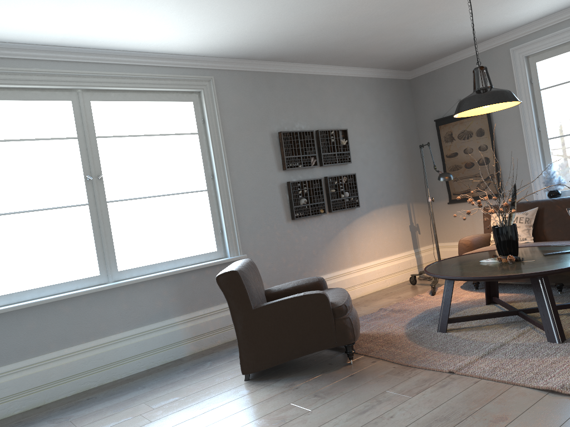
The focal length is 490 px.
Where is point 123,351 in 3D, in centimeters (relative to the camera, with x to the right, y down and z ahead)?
(-133, 117, 407)

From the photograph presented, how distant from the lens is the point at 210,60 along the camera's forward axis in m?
4.84

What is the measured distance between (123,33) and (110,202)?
1.39 m

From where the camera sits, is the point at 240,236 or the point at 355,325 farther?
the point at 240,236

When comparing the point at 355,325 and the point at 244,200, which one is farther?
the point at 244,200

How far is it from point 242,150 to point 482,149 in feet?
10.0

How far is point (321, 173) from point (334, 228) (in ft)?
2.16

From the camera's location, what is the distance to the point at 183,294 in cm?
449

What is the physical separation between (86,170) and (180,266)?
1167mm

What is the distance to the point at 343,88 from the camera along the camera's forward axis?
19.7 ft

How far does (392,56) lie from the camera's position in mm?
5864

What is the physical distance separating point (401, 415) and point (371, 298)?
10.1 feet

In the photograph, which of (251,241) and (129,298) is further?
(251,241)

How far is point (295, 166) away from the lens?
5365mm

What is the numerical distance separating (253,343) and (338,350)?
0.77m

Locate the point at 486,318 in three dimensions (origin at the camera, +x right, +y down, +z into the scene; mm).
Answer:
(1558, 841, 3821)

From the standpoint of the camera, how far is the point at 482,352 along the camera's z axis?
10.6ft

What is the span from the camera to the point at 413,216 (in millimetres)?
6584

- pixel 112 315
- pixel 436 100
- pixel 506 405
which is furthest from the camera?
pixel 436 100

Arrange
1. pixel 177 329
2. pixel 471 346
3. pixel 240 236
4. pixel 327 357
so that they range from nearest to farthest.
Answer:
pixel 471 346
pixel 327 357
pixel 177 329
pixel 240 236

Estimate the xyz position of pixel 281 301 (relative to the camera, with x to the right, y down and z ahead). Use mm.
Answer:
(-25, 636, 3432)

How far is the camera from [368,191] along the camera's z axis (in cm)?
610

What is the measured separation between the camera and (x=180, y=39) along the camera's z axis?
423 centimetres
